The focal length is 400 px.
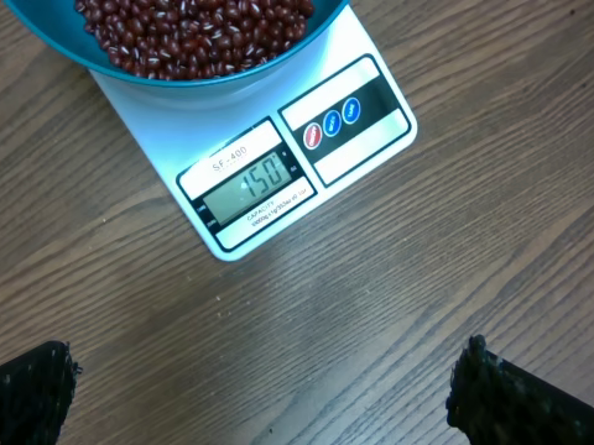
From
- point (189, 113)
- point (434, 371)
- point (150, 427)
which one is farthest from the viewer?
point (434, 371)

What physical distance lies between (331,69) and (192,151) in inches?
3.84

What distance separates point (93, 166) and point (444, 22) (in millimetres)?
254

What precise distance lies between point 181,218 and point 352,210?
0.368 feet

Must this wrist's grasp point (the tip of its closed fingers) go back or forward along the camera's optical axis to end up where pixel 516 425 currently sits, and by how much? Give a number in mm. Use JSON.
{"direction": "back", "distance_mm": 17}

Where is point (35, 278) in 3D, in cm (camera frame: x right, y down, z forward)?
(-16.7, 3.6, 24.4)

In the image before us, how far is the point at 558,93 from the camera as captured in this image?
0.291m

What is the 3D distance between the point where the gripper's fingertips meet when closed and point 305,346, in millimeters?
179

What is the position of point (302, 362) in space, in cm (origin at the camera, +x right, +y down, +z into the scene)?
(0.3, 9.3, 26.6)

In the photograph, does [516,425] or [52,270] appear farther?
[52,270]

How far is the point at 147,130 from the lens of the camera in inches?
9.07

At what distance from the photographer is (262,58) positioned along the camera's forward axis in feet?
0.667

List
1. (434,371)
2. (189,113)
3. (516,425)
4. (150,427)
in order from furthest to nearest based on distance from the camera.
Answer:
1. (434,371)
2. (150,427)
3. (189,113)
4. (516,425)

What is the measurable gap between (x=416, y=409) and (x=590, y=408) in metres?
0.232

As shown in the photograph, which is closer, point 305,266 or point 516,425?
point 516,425

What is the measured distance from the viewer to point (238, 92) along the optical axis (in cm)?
23.4

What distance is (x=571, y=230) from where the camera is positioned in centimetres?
29.2

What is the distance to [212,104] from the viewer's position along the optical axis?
0.234 m

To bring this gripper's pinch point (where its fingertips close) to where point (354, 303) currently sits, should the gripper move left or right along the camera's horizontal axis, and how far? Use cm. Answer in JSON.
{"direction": "right", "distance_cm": 4.5}

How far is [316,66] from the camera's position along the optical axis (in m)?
0.244

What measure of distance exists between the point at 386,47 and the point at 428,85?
3.8cm

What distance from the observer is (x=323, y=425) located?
0.268 meters

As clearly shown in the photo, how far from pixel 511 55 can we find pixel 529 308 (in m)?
0.176

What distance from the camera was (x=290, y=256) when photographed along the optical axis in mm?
265

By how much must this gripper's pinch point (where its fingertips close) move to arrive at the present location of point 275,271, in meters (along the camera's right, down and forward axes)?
(-0.007, -0.002, 0.169)

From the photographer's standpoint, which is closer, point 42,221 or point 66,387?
point 66,387

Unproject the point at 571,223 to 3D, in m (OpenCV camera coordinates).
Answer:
(0.191, 0.000, 0.292)
